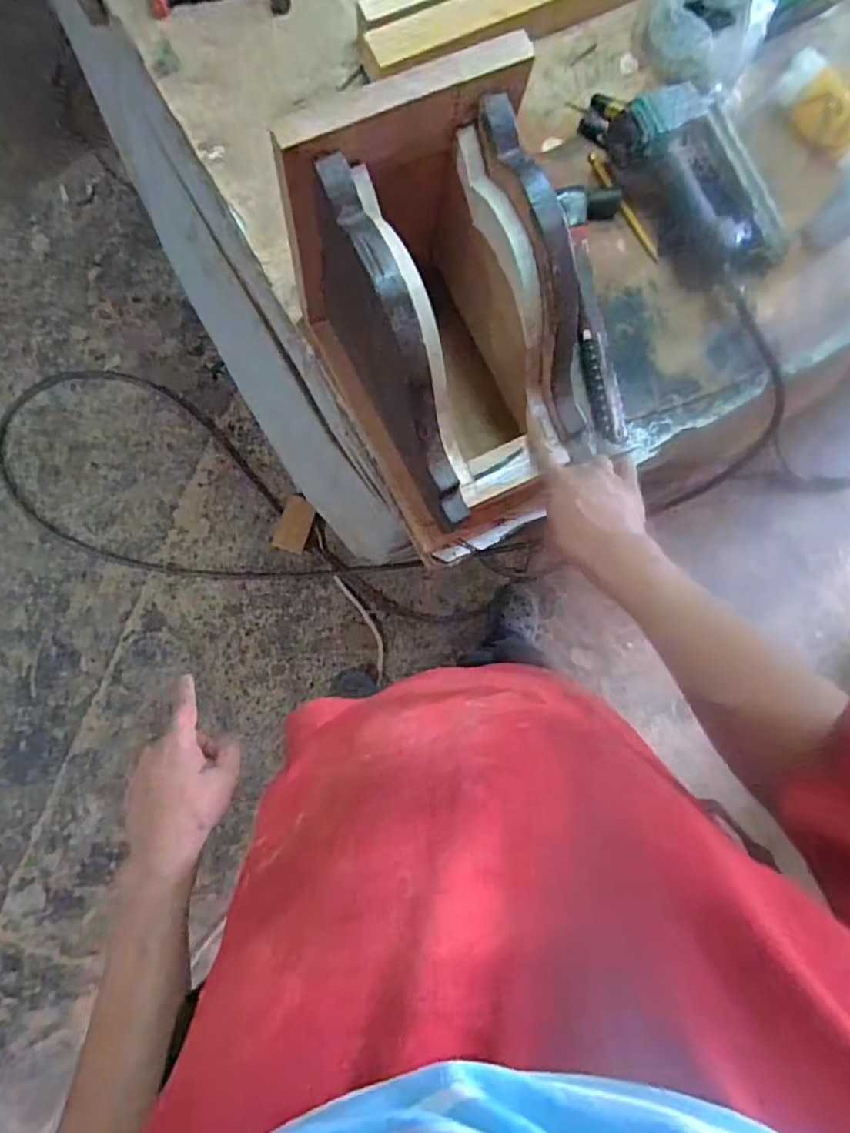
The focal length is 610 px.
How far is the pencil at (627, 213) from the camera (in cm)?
74.5
